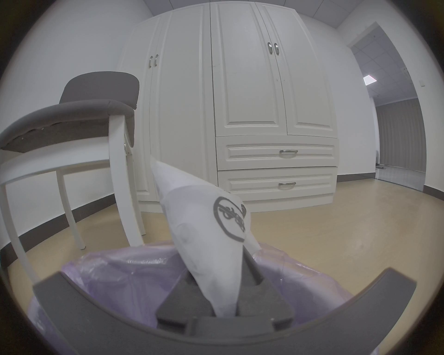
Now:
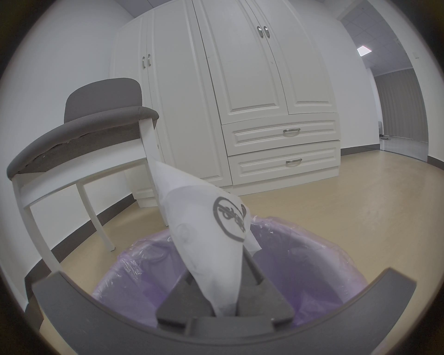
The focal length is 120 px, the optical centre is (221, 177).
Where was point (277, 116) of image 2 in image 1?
[275, 135]
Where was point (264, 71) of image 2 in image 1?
[267, 87]
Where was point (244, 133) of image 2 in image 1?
[238, 149]
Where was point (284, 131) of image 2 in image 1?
[281, 151]
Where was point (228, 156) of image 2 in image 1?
[218, 170]
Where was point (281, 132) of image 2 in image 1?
[277, 152]
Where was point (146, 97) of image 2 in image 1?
[145, 97]
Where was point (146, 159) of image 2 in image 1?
[109, 160]
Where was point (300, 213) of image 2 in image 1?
[287, 242]
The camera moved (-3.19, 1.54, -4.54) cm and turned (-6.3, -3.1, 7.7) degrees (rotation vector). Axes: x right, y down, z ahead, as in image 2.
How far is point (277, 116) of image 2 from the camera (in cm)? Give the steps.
In image 1: (275, 135)
Lens distortion: too large to triangulate
Depth by eye ≈ 59.5 cm
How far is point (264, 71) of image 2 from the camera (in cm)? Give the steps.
In image 1: (267, 87)
Lens distortion: too large to triangulate
Depth by eye ≈ 52.7 cm
